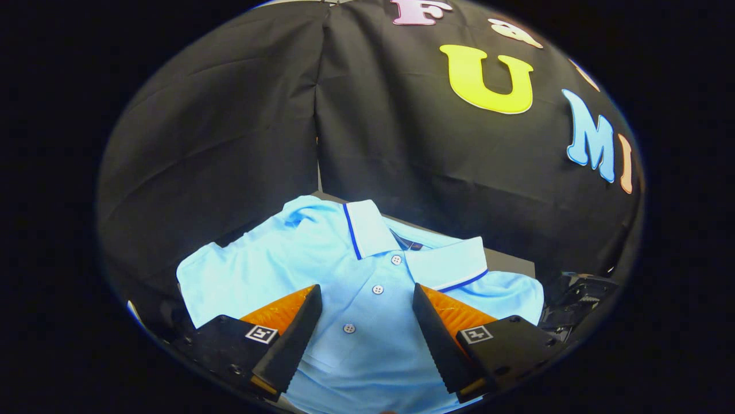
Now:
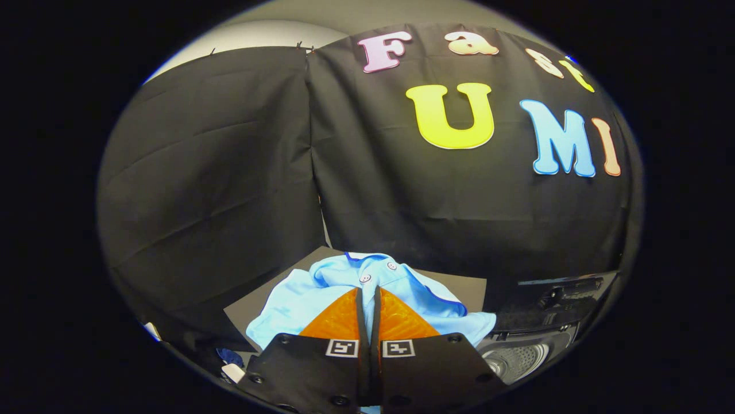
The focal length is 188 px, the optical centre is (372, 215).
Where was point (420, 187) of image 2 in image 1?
[441, 141]
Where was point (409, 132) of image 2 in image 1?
[437, 82]
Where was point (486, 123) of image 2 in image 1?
[525, 95]
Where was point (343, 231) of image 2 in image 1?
[340, 178]
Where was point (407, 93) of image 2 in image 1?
[442, 48]
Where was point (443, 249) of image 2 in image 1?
[451, 215]
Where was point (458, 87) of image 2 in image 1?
[499, 57]
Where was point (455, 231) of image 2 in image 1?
[469, 197]
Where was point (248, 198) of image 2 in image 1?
[234, 138]
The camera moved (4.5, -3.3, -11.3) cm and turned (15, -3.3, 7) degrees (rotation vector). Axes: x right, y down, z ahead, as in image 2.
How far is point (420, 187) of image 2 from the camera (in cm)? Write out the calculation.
Same point in image 1: (441, 141)
Lens distortion: too large to triangulate
Depth: about 69.5 cm
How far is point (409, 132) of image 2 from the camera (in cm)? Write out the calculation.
Same point in image 1: (437, 82)
Lens distortion: too large to triangulate
Depth: about 64.1 cm
